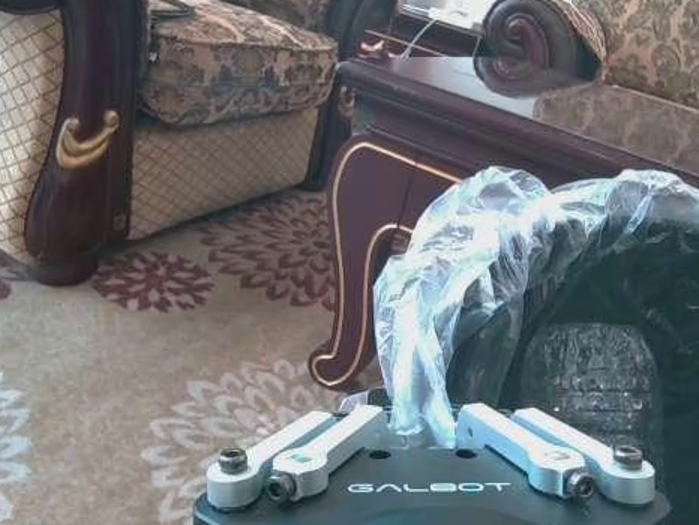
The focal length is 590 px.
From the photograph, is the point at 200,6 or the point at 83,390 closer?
the point at 83,390

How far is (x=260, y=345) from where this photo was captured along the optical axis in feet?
3.369

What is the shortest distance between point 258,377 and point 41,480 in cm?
33.7

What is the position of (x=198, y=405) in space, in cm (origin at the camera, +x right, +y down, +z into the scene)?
(-21.9, 20.9, 87.2)

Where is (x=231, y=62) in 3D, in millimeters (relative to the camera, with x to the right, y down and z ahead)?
(-214, -365, 1087)

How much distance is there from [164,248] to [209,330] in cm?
29.8

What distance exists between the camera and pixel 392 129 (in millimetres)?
770

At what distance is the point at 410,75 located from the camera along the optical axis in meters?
0.735

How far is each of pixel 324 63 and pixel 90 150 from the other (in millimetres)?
584

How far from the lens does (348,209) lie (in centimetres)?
84.6

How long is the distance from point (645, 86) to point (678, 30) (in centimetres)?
21.4

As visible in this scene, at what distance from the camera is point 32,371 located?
86.0cm

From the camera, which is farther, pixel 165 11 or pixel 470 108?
pixel 165 11

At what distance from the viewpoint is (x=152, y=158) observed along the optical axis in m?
1.105

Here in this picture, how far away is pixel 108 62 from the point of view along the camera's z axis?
36.44 inches

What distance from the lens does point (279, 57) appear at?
1.193 metres

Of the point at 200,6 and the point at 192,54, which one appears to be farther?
the point at 200,6
